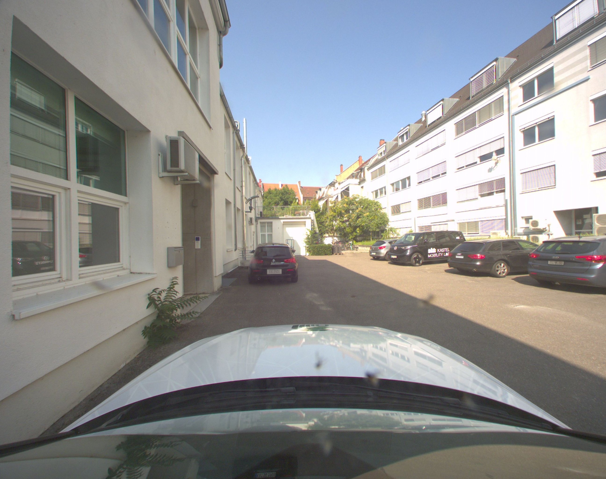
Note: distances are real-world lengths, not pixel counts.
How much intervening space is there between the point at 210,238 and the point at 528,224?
20.5 metres

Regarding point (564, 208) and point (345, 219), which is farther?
point (345, 219)

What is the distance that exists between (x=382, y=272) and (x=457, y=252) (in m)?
3.04

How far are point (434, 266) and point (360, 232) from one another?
1888cm

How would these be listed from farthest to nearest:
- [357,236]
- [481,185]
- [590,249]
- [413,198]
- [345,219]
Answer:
[357,236] > [345,219] > [413,198] > [481,185] > [590,249]

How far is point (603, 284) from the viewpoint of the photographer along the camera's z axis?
5565 millimetres

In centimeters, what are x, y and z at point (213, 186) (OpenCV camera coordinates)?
(-275, -150, 663)

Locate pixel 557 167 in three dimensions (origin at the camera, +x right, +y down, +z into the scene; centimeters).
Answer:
(1554, -432, 1409)

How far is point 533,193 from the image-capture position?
15362 millimetres

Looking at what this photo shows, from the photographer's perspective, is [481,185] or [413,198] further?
[413,198]

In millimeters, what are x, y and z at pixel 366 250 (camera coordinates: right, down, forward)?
(6543, 1392, 25215)

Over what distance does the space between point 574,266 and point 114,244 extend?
1014 centimetres

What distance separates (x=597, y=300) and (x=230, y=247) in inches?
494

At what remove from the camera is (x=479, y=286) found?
6960mm

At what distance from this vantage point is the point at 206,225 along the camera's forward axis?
6.50 m

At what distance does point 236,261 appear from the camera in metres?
12.9

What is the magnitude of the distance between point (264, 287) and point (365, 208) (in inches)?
1043

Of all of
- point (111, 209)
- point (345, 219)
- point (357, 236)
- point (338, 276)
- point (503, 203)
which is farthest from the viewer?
point (357, 236)

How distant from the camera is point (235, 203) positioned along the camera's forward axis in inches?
484

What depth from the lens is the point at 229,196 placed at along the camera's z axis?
11.5 metres

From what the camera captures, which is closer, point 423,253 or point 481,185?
point 423,253

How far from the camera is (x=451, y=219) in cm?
2178

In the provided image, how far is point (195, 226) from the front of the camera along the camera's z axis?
252 inches
